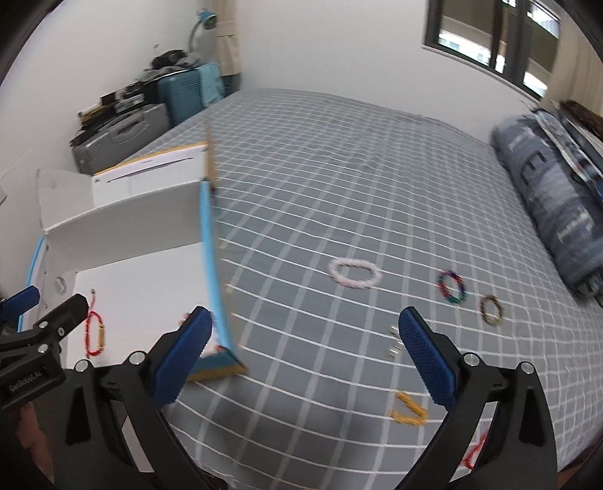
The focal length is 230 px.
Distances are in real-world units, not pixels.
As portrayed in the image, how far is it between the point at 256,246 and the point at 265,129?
0.59 metres

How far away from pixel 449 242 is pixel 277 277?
36.1 centimetres

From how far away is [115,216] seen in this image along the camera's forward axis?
25.9 centimetres

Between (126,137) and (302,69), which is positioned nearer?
(126,137)

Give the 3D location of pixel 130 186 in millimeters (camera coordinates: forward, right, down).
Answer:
(423, -425, -143)

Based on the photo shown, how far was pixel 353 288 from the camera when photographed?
0.33 meters

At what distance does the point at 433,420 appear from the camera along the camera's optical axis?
0.20 m

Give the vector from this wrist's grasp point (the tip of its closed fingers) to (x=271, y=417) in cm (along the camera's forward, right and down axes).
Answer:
(7.4, -4.1, 15.4)

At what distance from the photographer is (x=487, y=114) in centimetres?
75.2

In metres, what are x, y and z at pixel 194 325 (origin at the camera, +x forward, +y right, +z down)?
(0.087, -0.048, 0.034)

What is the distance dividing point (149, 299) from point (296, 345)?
0.23m

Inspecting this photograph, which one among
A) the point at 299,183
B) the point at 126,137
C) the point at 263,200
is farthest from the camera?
the point at 126,137

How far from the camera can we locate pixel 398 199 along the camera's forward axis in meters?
0.52

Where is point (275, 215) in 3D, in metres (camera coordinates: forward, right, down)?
(0.436, -0.061, -0.057)

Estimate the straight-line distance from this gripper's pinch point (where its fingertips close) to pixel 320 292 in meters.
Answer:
0.20

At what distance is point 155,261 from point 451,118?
4.221 ft

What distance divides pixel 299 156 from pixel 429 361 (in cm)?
64.2

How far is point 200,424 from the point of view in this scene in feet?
0.61

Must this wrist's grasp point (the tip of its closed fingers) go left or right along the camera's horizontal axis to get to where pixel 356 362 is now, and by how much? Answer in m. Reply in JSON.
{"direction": "right", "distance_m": 0.059}

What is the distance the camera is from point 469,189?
24.09 inches

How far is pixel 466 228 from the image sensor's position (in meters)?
0.47

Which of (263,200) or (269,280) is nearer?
(269,280)

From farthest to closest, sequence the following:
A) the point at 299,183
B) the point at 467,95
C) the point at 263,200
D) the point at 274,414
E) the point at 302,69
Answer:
the point at 302,69 > the point at 467,95 > the point at 299,183 > the point at 263,200 > the point at 274,414

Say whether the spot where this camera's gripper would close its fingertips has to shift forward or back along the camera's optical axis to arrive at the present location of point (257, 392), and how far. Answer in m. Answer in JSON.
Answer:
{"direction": "forward", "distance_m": 0.097}

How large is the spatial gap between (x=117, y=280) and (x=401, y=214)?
57.7 cm

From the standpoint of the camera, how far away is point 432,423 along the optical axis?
0.637ft

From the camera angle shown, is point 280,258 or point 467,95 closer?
point 280,258
